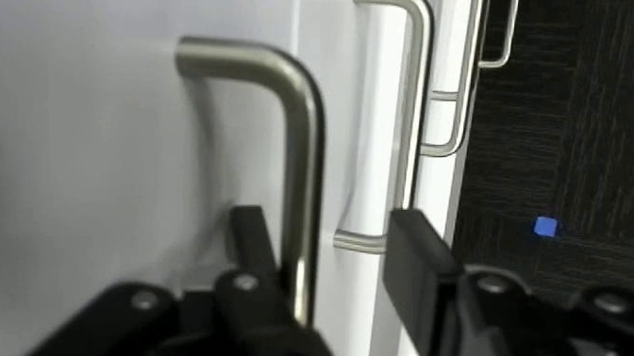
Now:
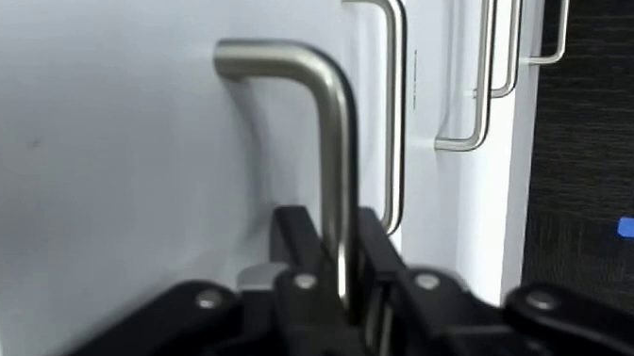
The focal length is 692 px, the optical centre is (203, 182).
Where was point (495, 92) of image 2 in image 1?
[453, 95]
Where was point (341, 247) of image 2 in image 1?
moved
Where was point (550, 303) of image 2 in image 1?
on the gripper
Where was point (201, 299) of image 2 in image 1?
on the gripper
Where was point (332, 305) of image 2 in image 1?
on the gripper
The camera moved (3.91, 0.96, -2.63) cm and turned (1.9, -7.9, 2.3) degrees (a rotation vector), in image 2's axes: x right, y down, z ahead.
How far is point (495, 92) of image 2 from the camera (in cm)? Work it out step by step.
Same point in image 1: (453, 95)
Lens distortion: small
Without the rotation = (453, 95) rotated by (-1.9, 7.9, -2.3) degrees = (562, 101)
Shift in x = 562 - 495 = 67 px
Pixels from centre = 562 - 203 = 359 px
Depth = (focal length · move right - pixels from centre · move ahead) / shift = (692 · 3.91 - 359 · (-2.63)) / 67 = (2705.72 - (-944.17)) / 67 = 3649.89 / 67 = 54.5 cm
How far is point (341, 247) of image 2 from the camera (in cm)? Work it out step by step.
Same point in image 1: it moved, so can't triangulate
Depth ≈ 14.0 cm
